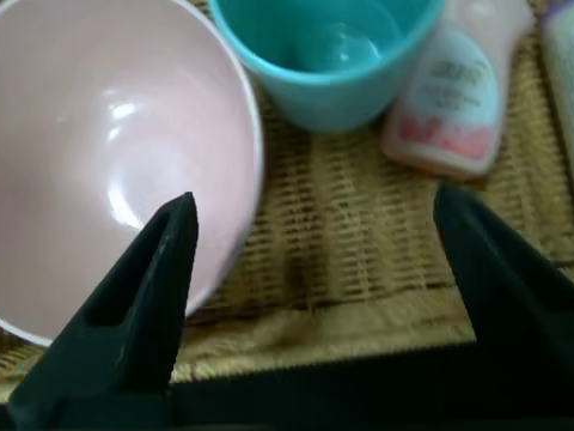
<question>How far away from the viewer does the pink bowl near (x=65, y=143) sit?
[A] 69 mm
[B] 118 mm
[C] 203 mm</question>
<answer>C</answer>
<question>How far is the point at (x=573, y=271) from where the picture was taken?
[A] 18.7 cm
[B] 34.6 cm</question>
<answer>A</answer>
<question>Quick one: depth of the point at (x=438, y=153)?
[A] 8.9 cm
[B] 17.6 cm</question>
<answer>B</answer>
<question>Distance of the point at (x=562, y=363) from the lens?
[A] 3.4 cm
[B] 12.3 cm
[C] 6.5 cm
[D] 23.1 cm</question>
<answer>C</answer>
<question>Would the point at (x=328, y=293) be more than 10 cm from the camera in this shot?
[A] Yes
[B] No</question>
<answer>A</answer>
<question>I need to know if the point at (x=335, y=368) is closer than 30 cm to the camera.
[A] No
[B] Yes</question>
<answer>B</answer>
